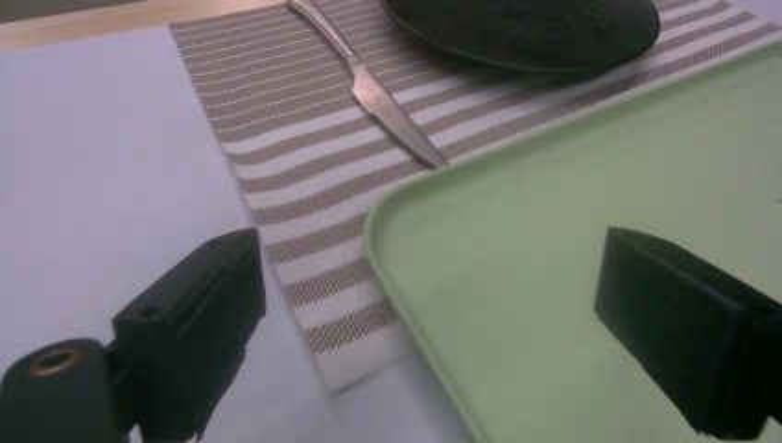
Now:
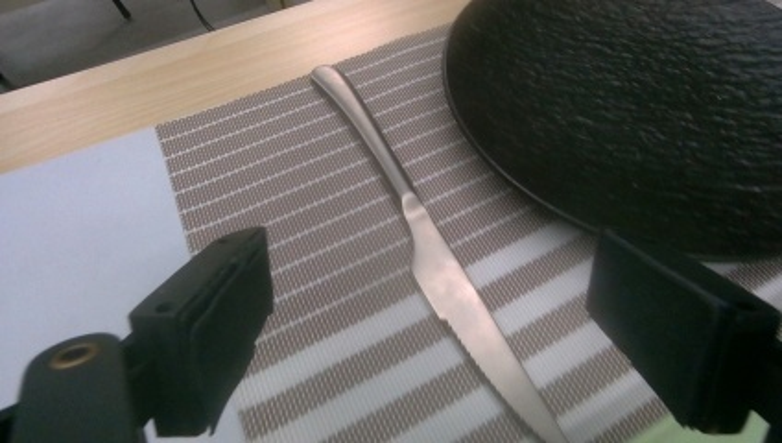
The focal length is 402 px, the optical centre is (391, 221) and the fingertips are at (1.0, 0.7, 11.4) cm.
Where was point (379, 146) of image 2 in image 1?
[333, 35]
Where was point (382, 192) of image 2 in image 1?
[341, 69]
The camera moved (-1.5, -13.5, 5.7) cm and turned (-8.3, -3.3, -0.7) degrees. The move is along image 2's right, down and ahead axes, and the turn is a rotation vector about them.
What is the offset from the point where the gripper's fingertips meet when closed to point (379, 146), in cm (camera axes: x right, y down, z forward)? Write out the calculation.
Match in image 1: (333, 35)
Lens distortion: small
Without the rotation = (333, 35) rotated by (8.3, 3.3, 0.7) degrees = (355, -40)
Disparity in y = -40 − 146 = -186 px
Pixels from centre = -40 − 221 = -261 px
Depth = (focal length × move down − pixels from centre × move ahead) ÷ disparity = (402 × (-13.5) − (-261) × 5.7) ÷ (-186) = (-5427 − (-1487.7)) ÷ (-186) = -3939.3 ÷ (-186) = 21.2 cm
Right of the camera = (x − centre x) × depth ÷ focal length = (379 − 391) × 21.2 ÷ 402 = -0.6 cm
Down from the camera = (y − centre y) × depth ÷ focal length = (146 − 221) × 21.2 ÷ 402 = -4.0 cm
From the fingertips = (right, down, depth) − fingertips = (-0.6, -4.0, 21.2) − (1.0, 0.7, 11.4) = (-1.6, -4.7, 9.8) cm
Between the fingers? no
